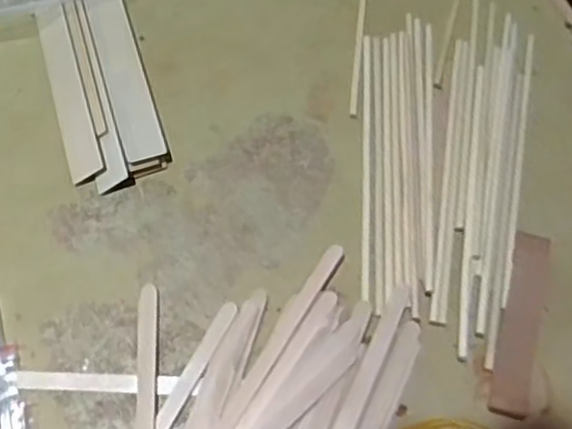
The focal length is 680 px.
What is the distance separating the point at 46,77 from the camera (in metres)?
0.461

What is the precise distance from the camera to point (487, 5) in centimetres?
49.2

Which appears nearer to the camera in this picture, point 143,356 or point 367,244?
point 143,356

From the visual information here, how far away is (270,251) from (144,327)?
86 mm

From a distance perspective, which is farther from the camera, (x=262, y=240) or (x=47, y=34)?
(x=47, y=34)

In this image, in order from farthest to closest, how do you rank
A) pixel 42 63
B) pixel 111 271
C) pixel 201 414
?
pixel 42 63, pixel 111 271, pixel 201 414

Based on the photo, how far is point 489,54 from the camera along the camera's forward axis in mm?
474

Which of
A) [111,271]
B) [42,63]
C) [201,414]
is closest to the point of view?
[201,414]

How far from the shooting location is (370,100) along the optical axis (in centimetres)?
45.6

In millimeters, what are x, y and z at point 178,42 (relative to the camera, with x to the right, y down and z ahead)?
(-78, -125, 480)

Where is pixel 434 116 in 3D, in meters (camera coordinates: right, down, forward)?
(0.095, -0.064, 0.450)

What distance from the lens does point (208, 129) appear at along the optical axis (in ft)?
1.464

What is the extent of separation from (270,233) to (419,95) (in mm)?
141

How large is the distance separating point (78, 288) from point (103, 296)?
16 millimetres

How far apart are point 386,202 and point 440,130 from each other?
0.207 feet

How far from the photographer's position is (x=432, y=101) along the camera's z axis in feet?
1.492

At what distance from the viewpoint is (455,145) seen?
439 millimetres

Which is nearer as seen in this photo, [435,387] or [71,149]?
[435,387]

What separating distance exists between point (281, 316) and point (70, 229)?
0.464 ft

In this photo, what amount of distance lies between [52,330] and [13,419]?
52 millimetres

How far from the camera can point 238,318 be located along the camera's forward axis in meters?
0.386

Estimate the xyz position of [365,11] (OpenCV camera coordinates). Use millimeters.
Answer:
(57, -148, 491)

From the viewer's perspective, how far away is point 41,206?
16.53 inches
